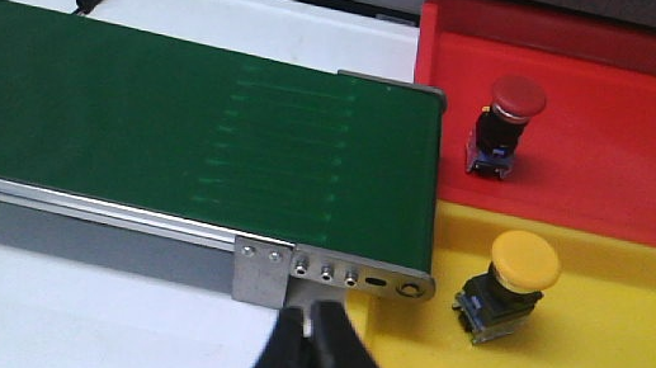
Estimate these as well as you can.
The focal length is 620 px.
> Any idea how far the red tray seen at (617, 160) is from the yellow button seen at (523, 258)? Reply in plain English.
~8.6 in
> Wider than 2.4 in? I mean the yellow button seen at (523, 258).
no
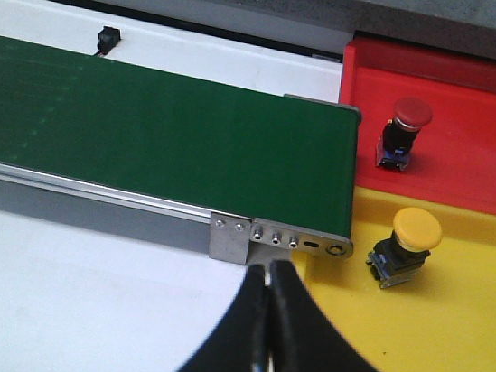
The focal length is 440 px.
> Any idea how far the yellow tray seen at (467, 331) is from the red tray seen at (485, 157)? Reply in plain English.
~8.6 in
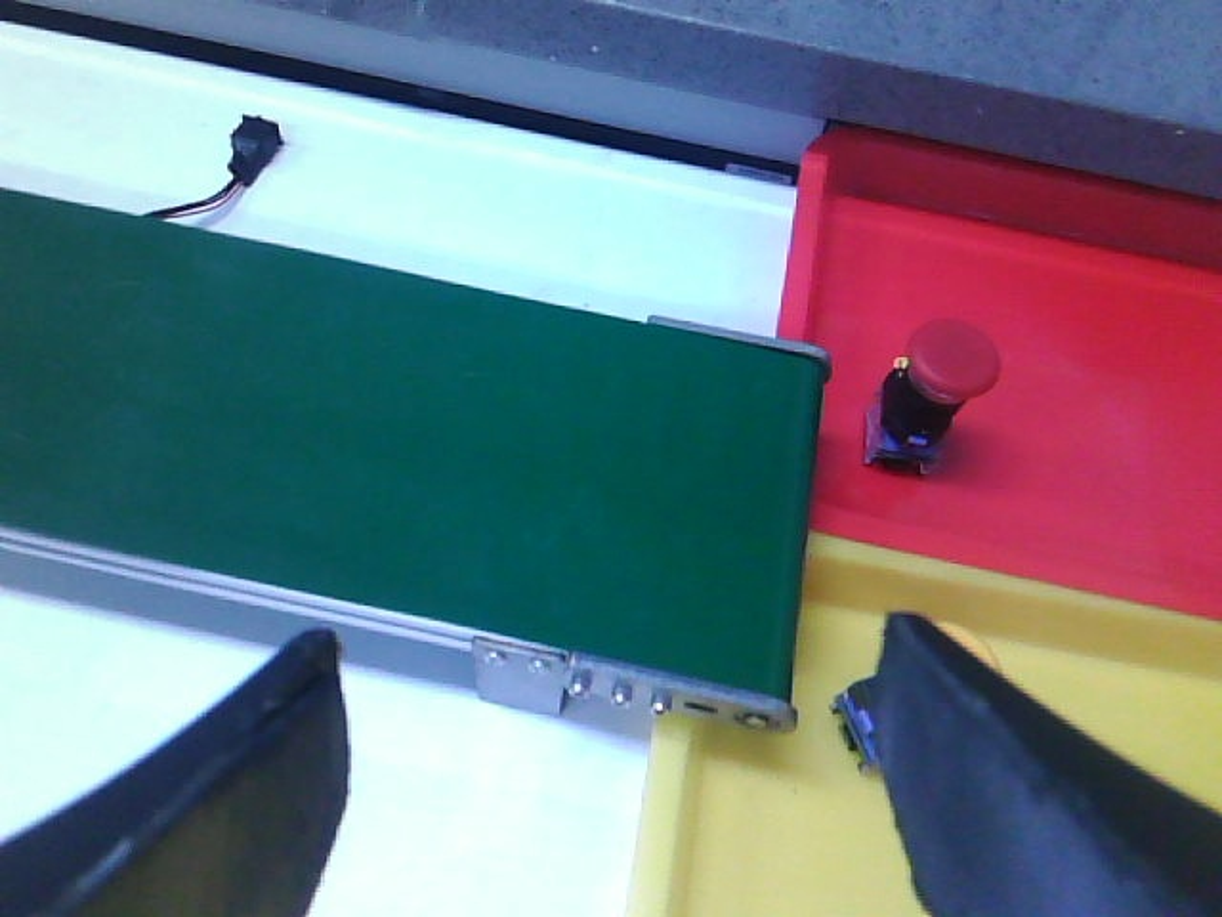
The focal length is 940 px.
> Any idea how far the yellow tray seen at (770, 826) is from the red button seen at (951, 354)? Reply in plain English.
~7.9 in
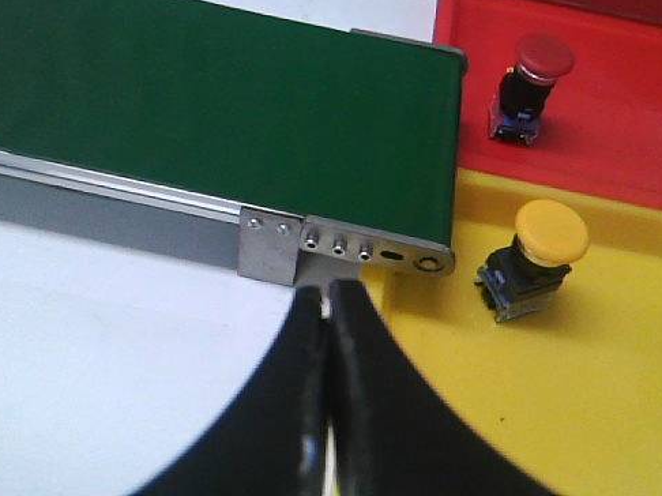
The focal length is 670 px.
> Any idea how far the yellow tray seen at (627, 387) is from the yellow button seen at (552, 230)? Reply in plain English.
~4.2 in
